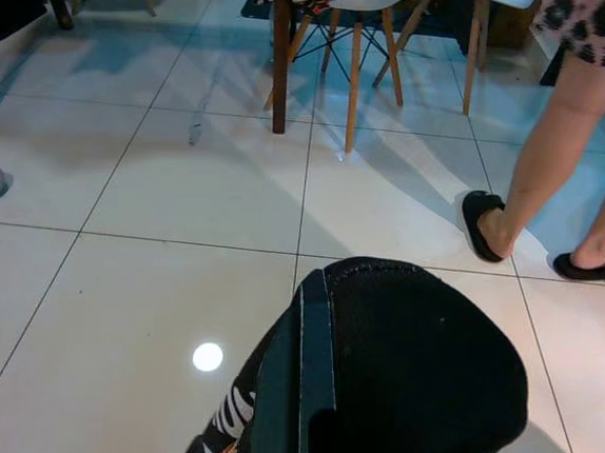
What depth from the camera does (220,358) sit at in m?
0.88

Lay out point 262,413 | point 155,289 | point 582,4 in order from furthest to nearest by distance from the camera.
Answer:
point 155,289, point 582,4, point 262,413

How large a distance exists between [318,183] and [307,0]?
1.517ft

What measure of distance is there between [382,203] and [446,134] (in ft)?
1.35

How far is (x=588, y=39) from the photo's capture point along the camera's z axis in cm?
73.4

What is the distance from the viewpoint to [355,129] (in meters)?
1.38

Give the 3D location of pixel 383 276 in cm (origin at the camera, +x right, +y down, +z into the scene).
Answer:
(2.1, 1.3, 11.0)

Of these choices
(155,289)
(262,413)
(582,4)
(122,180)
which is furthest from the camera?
(122,180)

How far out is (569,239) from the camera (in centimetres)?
113.2

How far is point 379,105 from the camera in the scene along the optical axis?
147.8 centimetres

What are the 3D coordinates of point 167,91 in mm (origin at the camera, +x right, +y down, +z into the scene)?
(-459, -460, 1463)

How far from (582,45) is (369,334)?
0.88 metres

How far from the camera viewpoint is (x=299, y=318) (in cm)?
9.8

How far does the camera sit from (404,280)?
110mm

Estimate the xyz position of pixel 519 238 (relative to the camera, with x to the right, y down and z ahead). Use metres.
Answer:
(0.571, 0.032, 1.124)

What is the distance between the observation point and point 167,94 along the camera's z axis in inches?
57.04

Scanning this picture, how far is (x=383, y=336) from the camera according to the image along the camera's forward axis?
9.6 centimetres

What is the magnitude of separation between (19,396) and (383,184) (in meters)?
0.97

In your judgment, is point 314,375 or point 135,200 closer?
point 314,375

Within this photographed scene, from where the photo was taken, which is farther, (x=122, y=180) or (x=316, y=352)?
(x=122, y=180)

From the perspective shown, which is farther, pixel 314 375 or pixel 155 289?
pixel 155 289

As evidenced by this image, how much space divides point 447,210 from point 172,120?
878 millimetres

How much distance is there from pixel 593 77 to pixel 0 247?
51.27 inches
